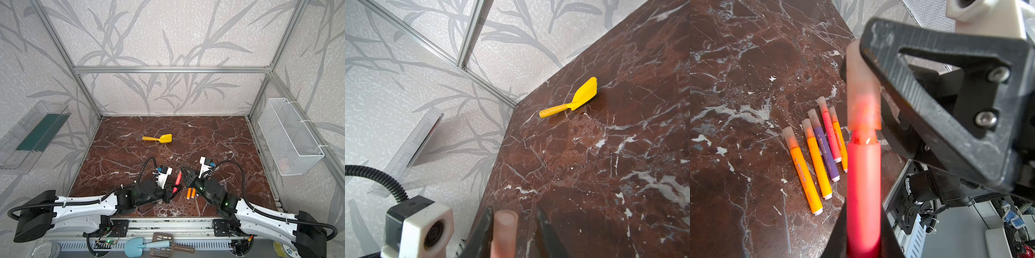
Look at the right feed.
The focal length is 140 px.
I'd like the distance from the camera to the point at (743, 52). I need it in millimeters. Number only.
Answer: 256
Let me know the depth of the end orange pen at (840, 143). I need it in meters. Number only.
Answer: 0.289
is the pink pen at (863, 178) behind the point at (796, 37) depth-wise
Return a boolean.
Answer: false
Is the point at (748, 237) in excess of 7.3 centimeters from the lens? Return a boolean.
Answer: true
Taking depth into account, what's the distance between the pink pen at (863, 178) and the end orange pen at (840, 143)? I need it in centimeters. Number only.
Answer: 23.7
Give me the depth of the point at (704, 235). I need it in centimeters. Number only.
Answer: 14.7
